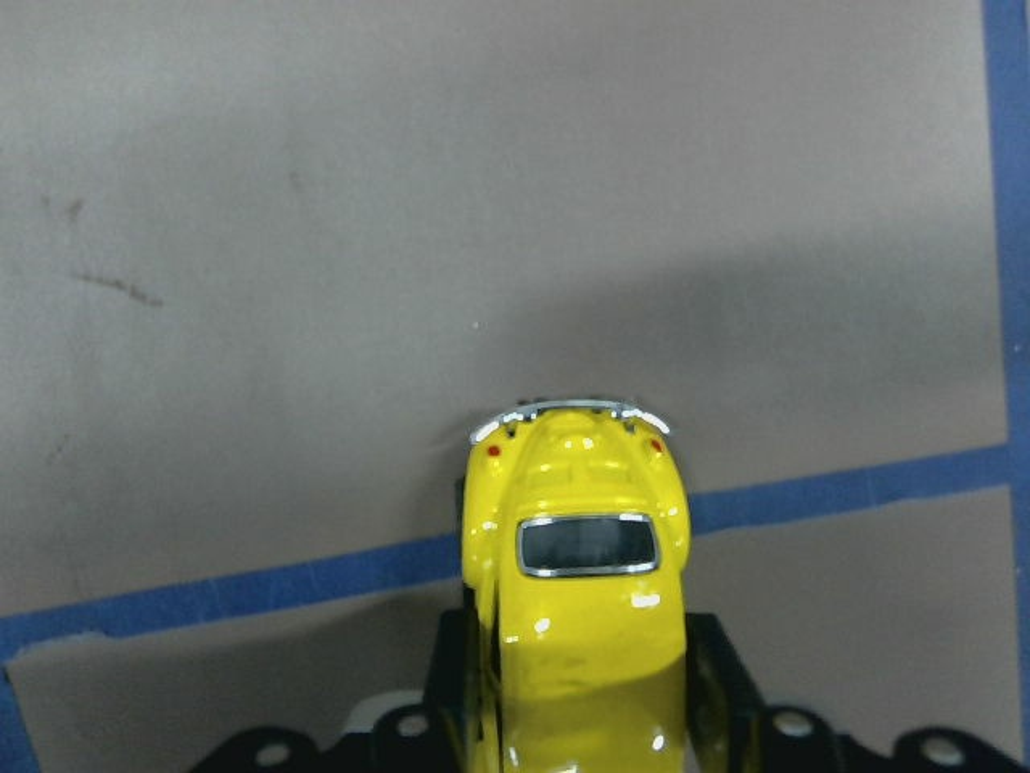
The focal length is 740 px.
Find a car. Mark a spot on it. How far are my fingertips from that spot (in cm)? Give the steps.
Where the fingertips would meet: at (576, 656), depth: about 16.0 cm
Car: at (573, 503), depth: about 14.0 cm
Ahead = object depth - fingertip depth = 14.0 - 16.0 = -2.0 cm
Right of the fingertips: about -0.2 cm
Down from the fingertips: about -3.6 cm
Total distance = sqrt(ahead^2 + right^2 + down^2) = sqrt((-2.0)^2 + (-0.2)^2 + (-3.6)^2) = 4.1 cm
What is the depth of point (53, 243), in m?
0.15
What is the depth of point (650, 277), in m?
0.15
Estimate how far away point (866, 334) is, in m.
0.16
